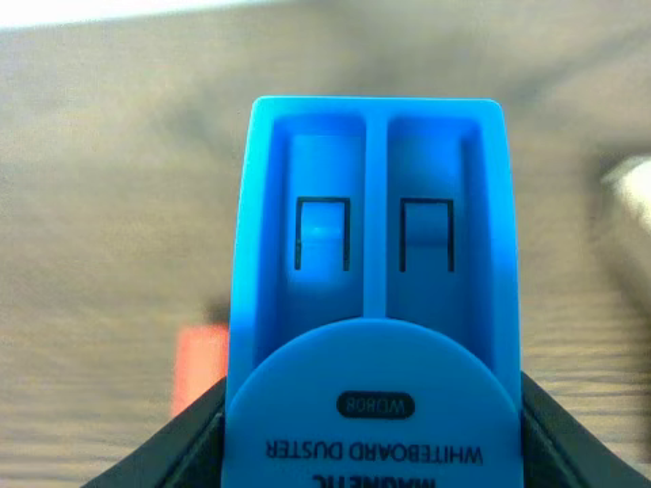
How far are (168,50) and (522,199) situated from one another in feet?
0.771

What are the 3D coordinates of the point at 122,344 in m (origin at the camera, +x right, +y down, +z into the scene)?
(-0.106, 0.053, 0.240)

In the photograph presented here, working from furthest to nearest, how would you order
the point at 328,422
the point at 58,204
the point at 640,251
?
the point at 58,204
the point at 640,251
the point at 328,422

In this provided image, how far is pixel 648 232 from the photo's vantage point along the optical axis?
0.214m

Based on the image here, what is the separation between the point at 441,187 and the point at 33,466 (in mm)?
252

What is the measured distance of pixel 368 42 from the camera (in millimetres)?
268

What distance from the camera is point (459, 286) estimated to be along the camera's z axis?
8.2 centimetres

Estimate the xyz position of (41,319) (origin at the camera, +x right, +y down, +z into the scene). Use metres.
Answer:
(-0.153, 0.041, 0.250)

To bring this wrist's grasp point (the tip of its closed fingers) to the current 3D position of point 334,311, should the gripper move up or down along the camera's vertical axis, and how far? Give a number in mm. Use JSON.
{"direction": "up", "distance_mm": 21}

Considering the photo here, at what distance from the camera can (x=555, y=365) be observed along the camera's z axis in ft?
0.671

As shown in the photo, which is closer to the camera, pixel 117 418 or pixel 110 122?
pixel 117 418

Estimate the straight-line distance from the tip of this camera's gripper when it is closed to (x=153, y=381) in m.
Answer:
0.171

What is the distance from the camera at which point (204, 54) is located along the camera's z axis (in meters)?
0.283

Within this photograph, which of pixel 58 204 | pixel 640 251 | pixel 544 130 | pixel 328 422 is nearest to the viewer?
pixel 328 422

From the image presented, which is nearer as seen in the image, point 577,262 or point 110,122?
point 577,262

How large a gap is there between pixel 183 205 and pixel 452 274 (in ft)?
0.671

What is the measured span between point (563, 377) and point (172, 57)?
290 mm

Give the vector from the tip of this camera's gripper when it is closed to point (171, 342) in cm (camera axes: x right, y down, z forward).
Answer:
(-8.7, 1.7, 14.2)

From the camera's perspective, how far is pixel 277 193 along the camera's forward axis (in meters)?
0.088

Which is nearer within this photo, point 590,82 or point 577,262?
point 577,262

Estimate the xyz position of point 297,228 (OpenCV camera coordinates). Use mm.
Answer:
(-5, -3, 87)

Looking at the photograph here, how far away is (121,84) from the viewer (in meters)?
0.285

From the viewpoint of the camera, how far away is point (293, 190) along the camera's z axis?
89 mm

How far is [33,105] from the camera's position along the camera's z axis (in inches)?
11.44

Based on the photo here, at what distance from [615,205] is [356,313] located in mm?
206

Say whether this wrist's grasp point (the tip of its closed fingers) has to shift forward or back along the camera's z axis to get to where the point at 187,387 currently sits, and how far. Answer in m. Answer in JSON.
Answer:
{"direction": "forward", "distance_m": 0.102}

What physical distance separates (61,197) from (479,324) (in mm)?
267
